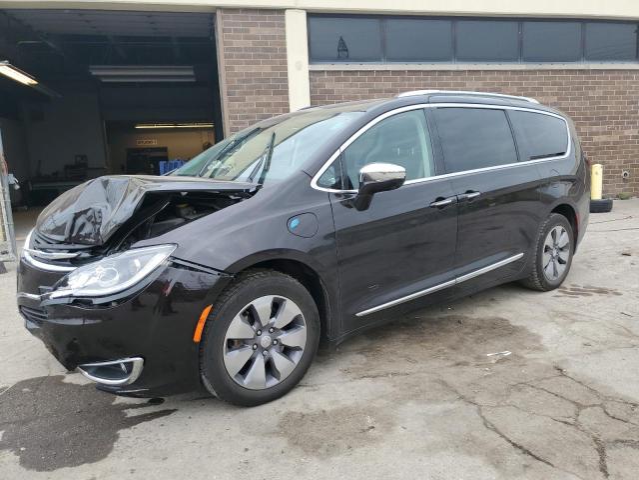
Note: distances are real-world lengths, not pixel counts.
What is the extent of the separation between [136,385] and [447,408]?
1669 millimetres

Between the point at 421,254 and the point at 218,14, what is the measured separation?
691cm

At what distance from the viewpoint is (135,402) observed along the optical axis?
305 centimetres

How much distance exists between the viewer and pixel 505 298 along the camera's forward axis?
4.69m

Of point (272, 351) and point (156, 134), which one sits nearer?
point (272, 351)

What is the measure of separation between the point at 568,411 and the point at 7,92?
19855 mm

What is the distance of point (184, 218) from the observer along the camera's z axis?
113 inches

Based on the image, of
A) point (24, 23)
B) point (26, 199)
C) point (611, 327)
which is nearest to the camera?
point (611, 327)

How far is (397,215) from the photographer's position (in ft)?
11.0

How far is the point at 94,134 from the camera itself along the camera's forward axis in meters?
19.7

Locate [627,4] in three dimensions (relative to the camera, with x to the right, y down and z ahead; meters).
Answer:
(6.52, -4.98, 10.76)

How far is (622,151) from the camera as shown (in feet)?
37.7

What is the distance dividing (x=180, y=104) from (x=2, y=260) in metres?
15.0

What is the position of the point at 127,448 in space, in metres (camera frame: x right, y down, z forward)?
(-0.97, 1.06, 2.58)

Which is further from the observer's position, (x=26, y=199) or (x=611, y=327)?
(x=26, y=199)

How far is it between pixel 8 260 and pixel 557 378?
6.81 metres

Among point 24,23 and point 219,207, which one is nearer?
point 219,207

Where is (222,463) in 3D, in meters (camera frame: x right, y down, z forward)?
(-0.46, 1.06, 2.42)

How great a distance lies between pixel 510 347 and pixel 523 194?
1354 millimetres

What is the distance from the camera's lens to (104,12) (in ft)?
30.7

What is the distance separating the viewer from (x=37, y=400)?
10.4 feet

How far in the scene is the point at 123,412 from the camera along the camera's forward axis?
294 centimetres

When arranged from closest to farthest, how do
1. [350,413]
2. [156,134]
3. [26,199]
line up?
[350,413]
[26,199]
[156,134]
